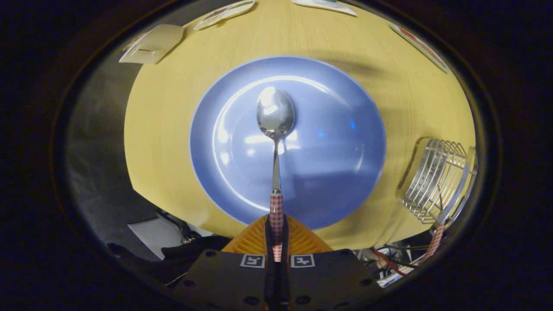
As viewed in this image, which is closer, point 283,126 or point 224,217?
point 283,126

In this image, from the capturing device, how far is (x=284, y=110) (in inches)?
5.42

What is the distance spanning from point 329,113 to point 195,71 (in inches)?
8.55

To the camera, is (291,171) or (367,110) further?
(291,171)

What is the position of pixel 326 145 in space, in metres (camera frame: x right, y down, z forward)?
(0.049, -0.019, 0.143)

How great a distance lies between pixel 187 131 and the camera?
7.03 inches

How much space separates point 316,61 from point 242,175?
169mm

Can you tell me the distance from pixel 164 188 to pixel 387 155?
1.277ft

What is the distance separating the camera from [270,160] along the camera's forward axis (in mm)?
161

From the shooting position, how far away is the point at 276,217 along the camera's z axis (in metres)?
0.113

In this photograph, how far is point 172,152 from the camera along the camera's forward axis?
192 millimetres

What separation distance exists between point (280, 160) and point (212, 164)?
0.086 metres

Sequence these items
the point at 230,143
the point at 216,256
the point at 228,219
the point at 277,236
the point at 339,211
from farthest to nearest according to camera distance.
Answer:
the point at 228,219 → the point at 230,143 → the point at 339,211 → the point at 277,236 → the point at 216,256

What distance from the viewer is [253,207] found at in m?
0.172

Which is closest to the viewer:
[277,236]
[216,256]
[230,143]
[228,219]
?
[216,256]

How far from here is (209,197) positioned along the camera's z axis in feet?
0.496

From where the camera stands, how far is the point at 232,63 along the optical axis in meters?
0.144

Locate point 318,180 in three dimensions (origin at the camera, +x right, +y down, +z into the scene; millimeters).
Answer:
(44, 24, 152)

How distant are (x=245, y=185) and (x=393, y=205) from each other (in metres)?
0.223

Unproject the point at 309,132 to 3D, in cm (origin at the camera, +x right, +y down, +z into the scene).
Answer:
(3.3, -3.4, 14.5)

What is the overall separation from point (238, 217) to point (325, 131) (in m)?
0.150

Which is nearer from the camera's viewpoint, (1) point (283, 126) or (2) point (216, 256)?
(2) point (216, 256)

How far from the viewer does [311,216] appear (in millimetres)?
151
